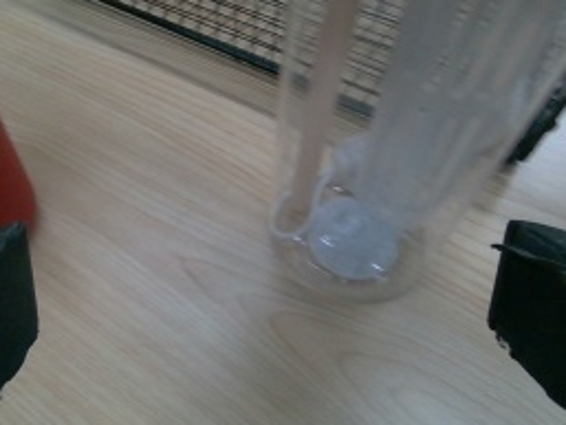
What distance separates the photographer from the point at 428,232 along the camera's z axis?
21.0cm

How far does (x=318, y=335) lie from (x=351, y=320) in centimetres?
1.5

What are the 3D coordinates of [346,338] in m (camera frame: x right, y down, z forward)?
(0.024, 0.048, 0.190)

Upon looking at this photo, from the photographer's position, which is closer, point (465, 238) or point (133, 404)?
point (133, 404)

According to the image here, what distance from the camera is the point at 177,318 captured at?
0.188 metres

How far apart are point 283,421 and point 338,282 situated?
0.193ft

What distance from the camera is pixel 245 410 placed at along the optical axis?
0.560 feet

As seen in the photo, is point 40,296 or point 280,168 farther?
point 280,168

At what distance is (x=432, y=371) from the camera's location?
7.29 inches

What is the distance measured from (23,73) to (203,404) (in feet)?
0.730

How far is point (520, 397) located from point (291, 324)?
84mm

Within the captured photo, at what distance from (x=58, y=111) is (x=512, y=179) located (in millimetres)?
237

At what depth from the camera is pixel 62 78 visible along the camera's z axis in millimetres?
270

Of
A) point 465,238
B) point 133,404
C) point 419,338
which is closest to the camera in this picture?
point 133,404

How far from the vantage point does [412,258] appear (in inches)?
8.24

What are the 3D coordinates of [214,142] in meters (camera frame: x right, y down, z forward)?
(-0.036, -0.037, 0.246)

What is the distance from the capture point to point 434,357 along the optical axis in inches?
7.41

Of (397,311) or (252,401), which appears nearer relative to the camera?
(252,401)

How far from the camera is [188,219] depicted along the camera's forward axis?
216mm

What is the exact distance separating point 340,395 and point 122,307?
91mm

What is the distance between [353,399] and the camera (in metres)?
0.176

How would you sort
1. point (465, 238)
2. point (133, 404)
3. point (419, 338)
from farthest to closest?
point (465, 238), point (419, 338), point (133, 404)

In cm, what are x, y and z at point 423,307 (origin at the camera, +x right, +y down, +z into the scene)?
(5.6, 3.8, 20.0)
